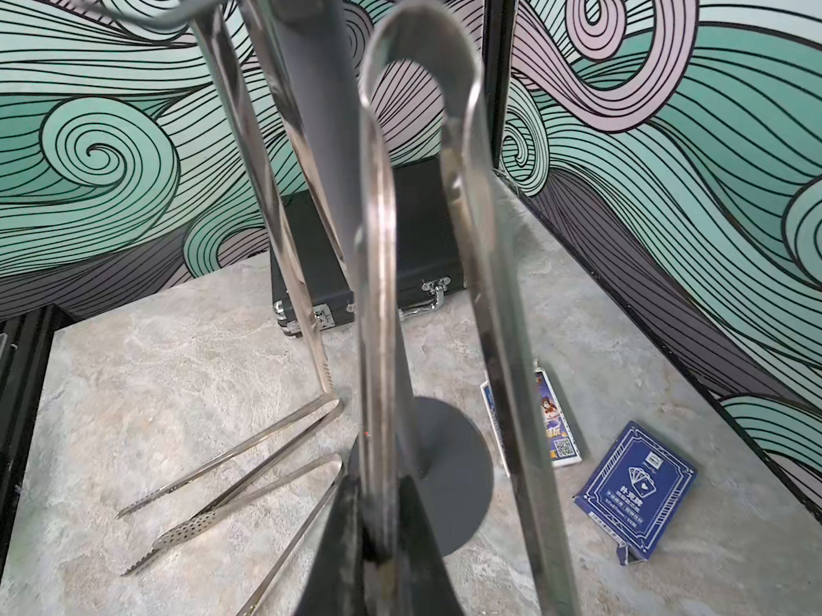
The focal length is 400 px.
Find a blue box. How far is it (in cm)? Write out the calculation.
Position in the image: (631, 495)
Edge pixels: (608, 533), (667, 449)
Span in the image = √((667 − 608)² + (533 − 449)²) = 103 px
Physical span ≈ 9.5 cm
Distance from the camera = focal length × physical span ÷ span in the image = 400 × 9.5 ÷ 103 = 36.9 cm
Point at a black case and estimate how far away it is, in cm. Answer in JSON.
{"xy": [431, 277], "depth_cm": 49.3}
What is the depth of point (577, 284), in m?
0.52
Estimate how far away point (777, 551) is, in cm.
32.9
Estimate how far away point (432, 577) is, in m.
0.07
